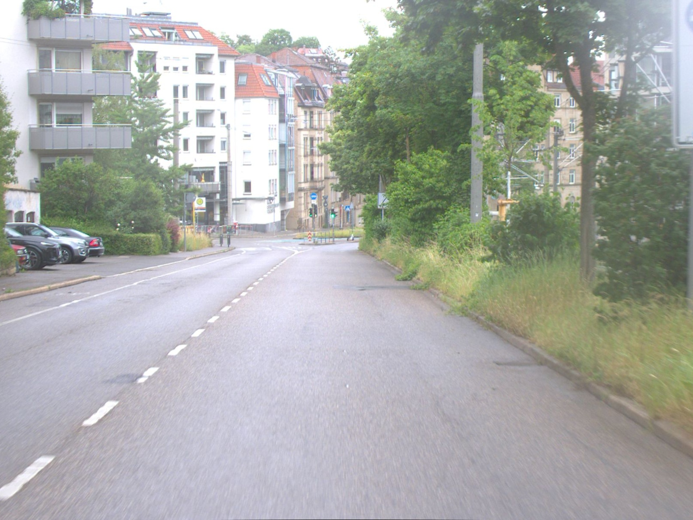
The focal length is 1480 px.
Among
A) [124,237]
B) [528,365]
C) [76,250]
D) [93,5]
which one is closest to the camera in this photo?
[528,365]

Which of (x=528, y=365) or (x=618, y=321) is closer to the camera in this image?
(x=618, y=321)

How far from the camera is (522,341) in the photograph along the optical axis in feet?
64.7

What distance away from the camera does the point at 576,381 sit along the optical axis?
585 inches

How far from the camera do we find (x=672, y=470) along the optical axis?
31.7 feet

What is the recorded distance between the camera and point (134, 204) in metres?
74.5

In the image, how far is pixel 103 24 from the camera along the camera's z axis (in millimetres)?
77439

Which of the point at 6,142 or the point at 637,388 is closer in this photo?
the point at 637,388

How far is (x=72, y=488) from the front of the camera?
27.6ft

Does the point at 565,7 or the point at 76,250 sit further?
the point at 76,250

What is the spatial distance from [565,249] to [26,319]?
8.74 meters

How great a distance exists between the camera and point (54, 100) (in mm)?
77579

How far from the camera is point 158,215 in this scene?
74.3m

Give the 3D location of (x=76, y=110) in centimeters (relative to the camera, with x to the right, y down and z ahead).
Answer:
(-1440, -792, 7902)

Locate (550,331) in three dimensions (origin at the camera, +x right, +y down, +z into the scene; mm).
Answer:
(2535, 881, 18478)

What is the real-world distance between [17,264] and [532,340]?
77.7 ft

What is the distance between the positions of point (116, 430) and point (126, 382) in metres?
3.22

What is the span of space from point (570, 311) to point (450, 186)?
2627cm

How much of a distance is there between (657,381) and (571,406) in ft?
3.07

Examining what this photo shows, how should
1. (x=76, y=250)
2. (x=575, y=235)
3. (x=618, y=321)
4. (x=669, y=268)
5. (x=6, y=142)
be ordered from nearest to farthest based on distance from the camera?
(x=669, y=268) → (x=618, y=321) → (x=575, y=235) → (x=6, y=142) → (x=76, y=250)

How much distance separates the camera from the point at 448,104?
39122 millimetres

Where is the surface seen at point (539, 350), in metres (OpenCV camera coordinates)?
(2.34, 1.10, 18.04)

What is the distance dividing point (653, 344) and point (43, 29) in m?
67.2
